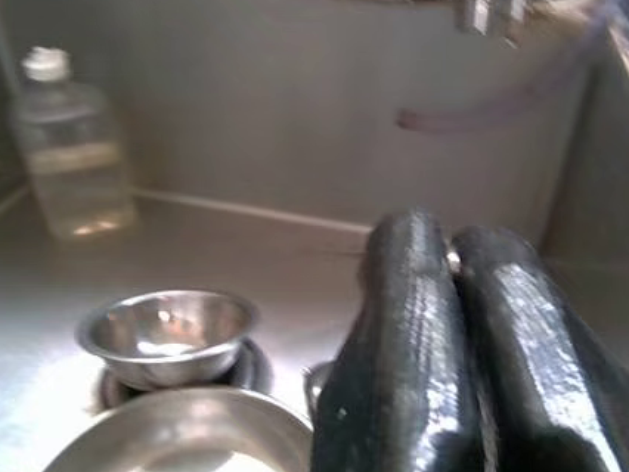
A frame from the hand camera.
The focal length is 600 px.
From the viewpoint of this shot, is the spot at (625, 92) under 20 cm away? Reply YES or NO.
NO
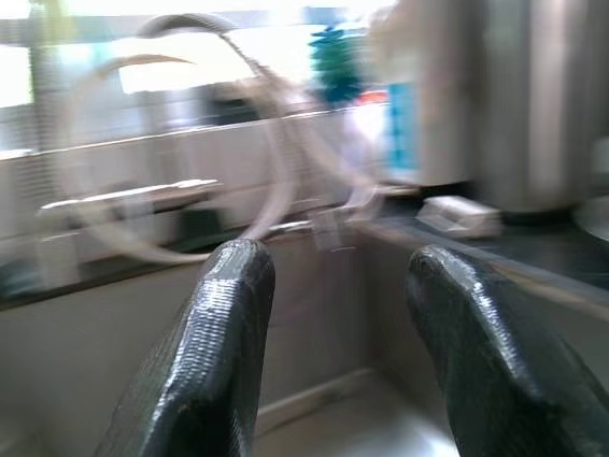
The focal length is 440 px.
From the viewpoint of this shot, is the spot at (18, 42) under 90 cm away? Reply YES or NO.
YES
